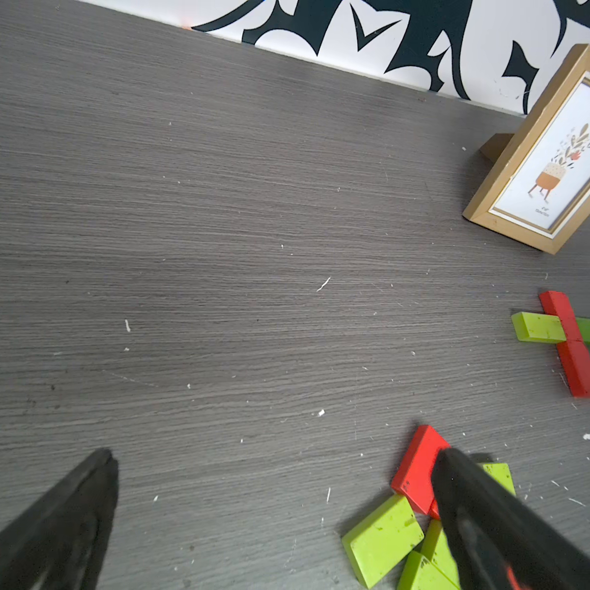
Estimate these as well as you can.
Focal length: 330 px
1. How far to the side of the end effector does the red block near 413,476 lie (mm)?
119 mm right.
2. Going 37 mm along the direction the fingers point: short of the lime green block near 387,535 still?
Yes.
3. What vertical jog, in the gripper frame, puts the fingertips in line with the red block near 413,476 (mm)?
169 mm down.
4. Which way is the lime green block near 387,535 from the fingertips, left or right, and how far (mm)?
89 mm right.
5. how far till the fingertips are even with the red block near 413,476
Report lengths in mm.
About 113 mm.
